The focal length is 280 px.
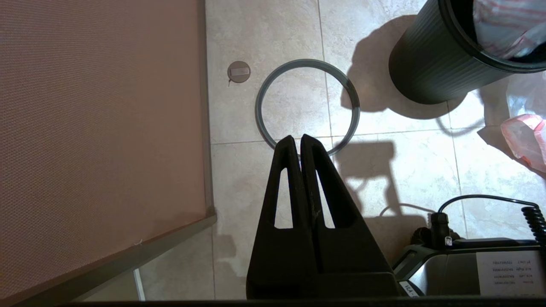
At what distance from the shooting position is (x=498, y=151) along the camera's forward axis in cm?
69.0

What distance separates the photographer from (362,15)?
0.749 metres

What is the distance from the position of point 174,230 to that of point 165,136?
0.488 ft

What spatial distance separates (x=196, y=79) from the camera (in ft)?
1.965

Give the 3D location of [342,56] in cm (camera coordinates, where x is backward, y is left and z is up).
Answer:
(-72.9, -18.4, 26.3)

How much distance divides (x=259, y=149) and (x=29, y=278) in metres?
0.516

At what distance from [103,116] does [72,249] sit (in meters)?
0.132

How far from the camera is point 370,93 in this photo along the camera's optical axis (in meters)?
0.712

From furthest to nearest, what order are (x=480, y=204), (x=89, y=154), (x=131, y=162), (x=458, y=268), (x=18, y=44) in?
(x=480, y=204) → (x=458, y=268) → (x=131, y=162) → (x=89, y=154) → (x=18, y=44)

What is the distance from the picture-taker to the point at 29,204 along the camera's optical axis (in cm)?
20.6

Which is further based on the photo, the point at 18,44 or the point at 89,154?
the point at 89,154

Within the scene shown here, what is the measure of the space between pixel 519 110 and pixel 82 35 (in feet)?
2.666

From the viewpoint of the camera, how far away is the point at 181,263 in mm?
656

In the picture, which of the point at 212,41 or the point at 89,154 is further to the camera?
the point at 212,41

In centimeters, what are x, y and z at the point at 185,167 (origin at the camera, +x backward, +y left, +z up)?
(-50.2, 15.6, -1.9)

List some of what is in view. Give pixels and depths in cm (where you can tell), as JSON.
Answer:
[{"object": "grey rim ring", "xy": [307, 105]}, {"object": "bin", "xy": [444, 64], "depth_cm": 50.0}]

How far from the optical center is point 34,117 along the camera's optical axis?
216 mm

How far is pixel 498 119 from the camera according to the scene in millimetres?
702
